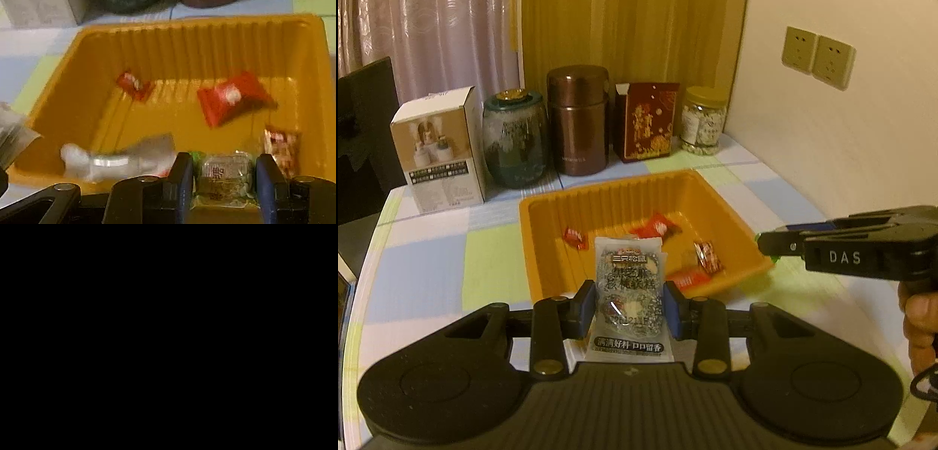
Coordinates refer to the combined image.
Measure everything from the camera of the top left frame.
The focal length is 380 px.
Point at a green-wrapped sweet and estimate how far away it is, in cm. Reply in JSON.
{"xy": [225, 178], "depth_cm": 12.5}
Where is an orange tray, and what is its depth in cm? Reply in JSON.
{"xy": [328, 99], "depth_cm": 28.8}
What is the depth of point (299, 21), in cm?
36.9
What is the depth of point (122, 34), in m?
0.41
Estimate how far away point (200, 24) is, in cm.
39.0
